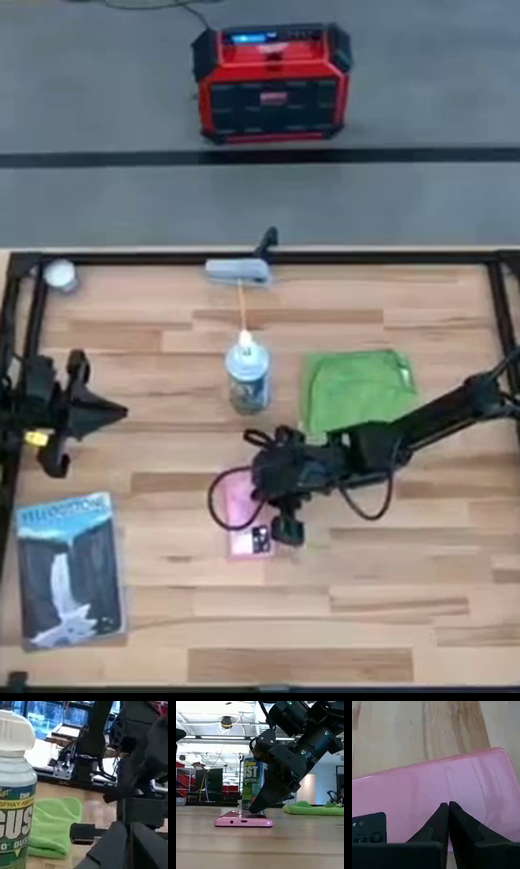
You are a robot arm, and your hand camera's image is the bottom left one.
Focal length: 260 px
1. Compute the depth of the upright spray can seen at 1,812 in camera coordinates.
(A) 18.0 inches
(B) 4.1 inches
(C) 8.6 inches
(C)
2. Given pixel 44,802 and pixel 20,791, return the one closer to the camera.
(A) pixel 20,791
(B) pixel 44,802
(A)
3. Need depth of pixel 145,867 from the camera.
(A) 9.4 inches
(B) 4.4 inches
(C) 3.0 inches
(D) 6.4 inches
(C)
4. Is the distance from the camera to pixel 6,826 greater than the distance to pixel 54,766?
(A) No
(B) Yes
(A)
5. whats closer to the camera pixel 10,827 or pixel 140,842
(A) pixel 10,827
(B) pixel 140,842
(B)
